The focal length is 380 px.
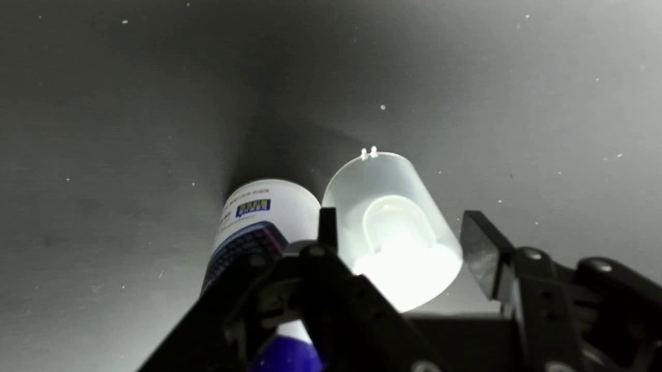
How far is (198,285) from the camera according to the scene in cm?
26.6

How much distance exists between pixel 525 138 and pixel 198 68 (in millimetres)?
176

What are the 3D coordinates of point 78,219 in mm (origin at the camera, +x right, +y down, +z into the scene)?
(-150, 19, 223)

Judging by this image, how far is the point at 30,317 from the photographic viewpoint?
0.272 m

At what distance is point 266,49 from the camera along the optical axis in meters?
0.173

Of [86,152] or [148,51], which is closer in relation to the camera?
[148,51]

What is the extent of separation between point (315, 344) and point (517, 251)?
0.072 metres

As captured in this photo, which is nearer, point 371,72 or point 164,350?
point 164,350

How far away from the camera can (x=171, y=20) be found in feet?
0.534

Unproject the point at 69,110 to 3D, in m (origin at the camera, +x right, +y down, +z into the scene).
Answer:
(-0.127, -0.037, 0.183)

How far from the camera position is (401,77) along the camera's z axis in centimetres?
18.5

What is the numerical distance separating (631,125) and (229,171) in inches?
8.88

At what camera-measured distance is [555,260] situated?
0.278 m

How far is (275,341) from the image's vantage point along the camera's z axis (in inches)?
5.18

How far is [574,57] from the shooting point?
0.186 meters

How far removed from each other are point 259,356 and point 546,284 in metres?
0.083

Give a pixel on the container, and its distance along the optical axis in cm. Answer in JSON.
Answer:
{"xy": [274, 206], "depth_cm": 19.3}

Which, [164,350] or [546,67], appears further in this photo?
[546,67]
